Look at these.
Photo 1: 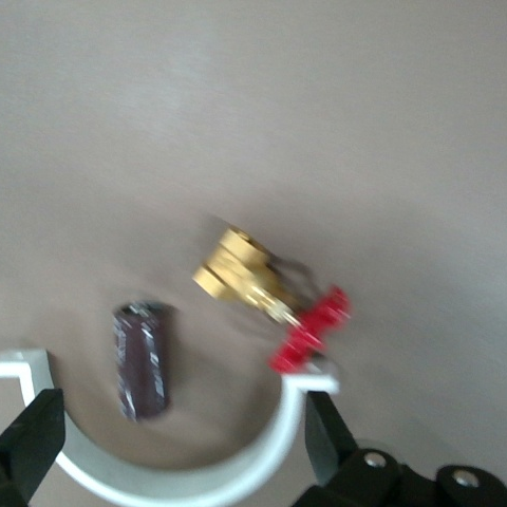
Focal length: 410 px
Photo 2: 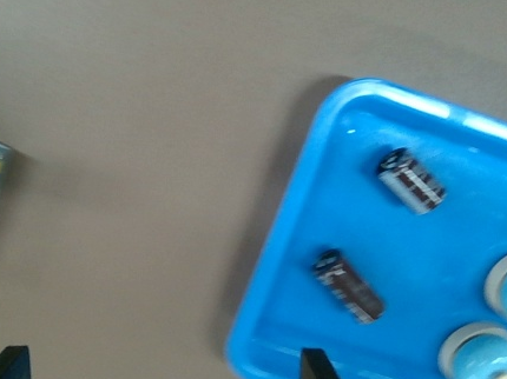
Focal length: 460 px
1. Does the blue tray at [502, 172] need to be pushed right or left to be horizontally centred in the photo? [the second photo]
left
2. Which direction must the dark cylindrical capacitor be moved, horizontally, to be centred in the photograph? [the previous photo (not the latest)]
right
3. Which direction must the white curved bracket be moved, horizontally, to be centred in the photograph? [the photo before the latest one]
right
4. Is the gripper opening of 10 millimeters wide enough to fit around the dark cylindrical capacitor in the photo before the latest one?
No.
